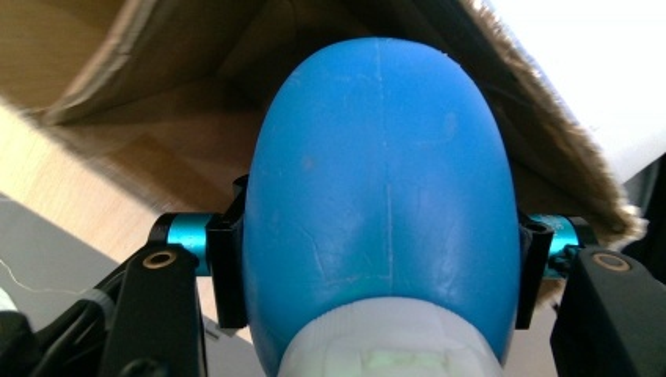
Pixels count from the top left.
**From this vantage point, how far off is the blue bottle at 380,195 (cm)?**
6.8

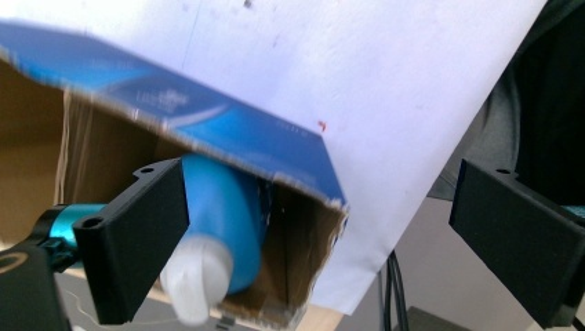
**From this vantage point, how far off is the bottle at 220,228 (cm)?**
15.4

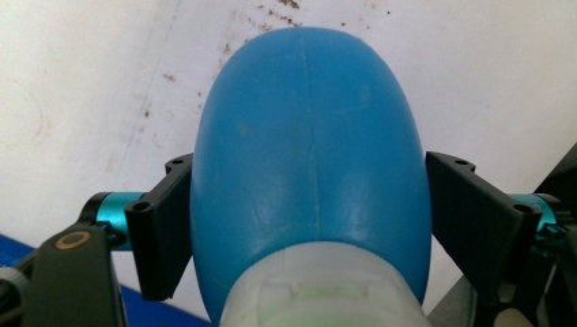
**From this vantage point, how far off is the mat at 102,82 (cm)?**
20.7

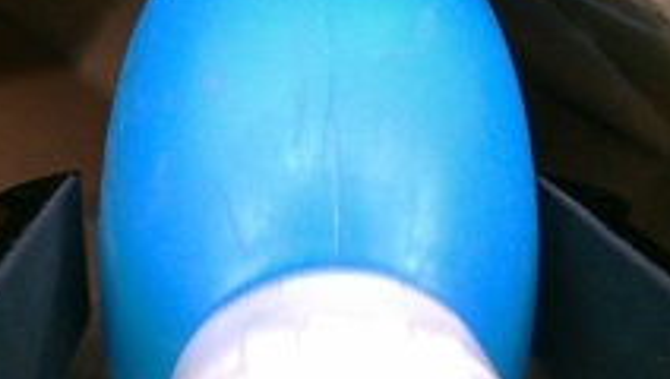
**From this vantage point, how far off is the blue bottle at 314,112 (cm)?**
7.4

